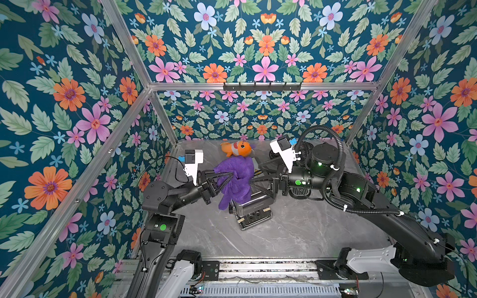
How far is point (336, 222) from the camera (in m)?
0.882
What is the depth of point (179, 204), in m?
0.490
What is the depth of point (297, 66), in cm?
88.8
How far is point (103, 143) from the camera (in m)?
0.681
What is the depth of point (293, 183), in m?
0.468
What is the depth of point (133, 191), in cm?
87.2
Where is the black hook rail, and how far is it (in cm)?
(285, 87), 93.3 cm
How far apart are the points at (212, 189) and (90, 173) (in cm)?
43.1
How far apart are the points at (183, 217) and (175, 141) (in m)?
0.871
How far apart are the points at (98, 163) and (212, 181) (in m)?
0.440
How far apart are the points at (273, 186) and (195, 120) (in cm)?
85.7
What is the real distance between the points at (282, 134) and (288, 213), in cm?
53.9
